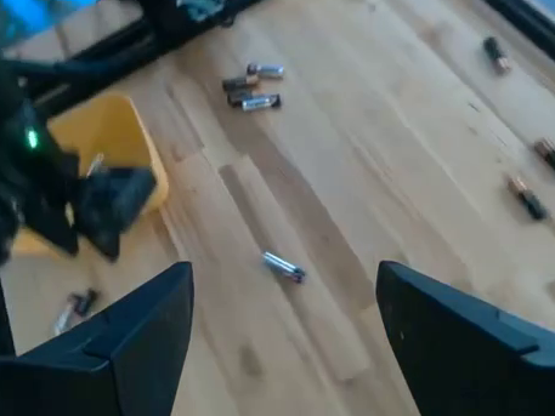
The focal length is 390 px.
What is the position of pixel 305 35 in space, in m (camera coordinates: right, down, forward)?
(0.038, -0.238, 0.549)

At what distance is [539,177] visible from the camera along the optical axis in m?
0.430

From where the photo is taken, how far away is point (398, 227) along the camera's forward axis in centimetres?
43.4

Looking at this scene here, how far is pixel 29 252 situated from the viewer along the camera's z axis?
1.598 feet

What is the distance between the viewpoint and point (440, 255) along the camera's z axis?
1.369 feet

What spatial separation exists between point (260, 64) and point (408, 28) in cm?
19.9

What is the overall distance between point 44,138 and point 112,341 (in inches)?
10.09

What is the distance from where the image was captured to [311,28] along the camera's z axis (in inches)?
21.70

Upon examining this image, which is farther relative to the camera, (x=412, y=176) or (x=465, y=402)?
(x=412, y=176)

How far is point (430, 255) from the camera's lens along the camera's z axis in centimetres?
41.9

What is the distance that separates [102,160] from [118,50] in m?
0.187

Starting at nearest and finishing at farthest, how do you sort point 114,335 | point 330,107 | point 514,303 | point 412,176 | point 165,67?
point 114,335 → point 514,303 → point 412,176 → point 330,107 → point 165,67

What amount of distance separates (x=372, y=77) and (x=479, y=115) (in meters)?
0.133

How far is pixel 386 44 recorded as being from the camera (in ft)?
1.714

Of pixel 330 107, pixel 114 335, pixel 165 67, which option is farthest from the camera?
pixel 165 67

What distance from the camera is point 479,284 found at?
40.1 cm

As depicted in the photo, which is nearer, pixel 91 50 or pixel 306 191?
pixel 306 191

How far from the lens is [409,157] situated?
0.461 metres

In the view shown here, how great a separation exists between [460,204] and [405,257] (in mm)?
85

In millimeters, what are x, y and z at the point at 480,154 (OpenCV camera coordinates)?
(224, -59, 450)

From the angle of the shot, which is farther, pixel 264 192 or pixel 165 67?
pixel 165 67

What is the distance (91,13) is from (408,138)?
0.546 meters

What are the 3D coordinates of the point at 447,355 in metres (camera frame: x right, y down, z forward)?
(0.032, 0.028, 0.076)
